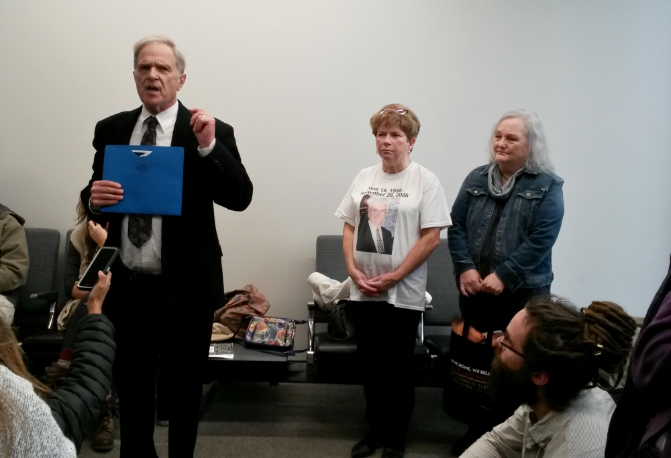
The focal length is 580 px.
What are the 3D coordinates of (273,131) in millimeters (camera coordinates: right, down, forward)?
(-410, -640, 3811)

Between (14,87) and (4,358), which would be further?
(14,87)

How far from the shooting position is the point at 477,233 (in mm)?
2617

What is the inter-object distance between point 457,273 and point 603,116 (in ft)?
6.45

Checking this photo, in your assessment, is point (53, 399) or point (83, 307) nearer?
point (53, 399)

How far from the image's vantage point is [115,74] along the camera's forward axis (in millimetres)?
3750

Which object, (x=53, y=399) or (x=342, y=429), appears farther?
(x=342, y=429)

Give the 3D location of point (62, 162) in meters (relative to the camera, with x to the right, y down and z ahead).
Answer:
(-1.79, -0.43, 3.78)

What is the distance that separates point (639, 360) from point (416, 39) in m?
3.00

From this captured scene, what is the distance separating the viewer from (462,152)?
3.88m

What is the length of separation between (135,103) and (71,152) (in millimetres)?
525

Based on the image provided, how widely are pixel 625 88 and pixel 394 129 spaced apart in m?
2.10

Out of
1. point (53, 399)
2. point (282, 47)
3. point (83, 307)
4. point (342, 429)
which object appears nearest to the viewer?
point (53, 399)

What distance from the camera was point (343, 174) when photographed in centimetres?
385

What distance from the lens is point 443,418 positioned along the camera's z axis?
3414mm

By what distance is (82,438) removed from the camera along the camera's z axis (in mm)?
1299

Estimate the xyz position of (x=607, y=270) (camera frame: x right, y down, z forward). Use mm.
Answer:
(1857, 286, 3939)

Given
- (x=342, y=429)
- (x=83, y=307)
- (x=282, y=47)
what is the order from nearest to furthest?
(x=83, y=307) < (x=342, y=429) < (x=282, y=47)

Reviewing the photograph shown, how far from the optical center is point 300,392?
12.2 feet

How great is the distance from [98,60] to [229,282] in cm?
167

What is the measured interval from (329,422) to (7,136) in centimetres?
274

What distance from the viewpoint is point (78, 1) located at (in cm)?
370

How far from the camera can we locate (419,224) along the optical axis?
270 cm
